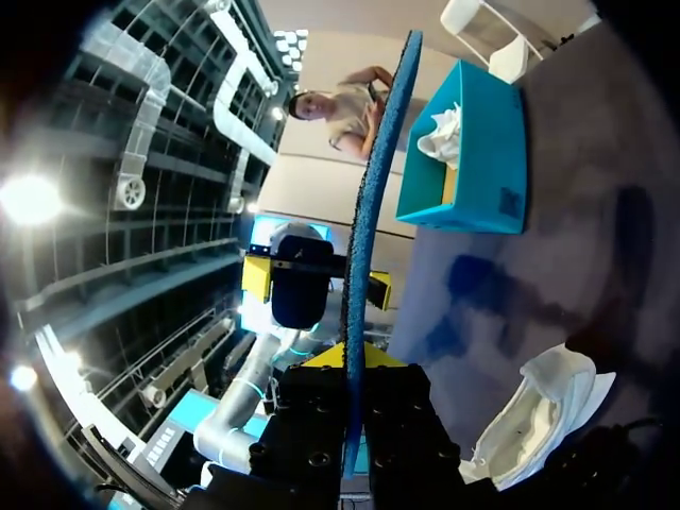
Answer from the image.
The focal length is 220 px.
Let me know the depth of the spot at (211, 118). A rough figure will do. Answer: Approximately 2940 millimetres.
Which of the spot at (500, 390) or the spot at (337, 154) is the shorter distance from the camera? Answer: The spot at (500, 390).
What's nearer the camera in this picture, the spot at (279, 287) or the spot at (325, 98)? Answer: The spot at (279, 287).
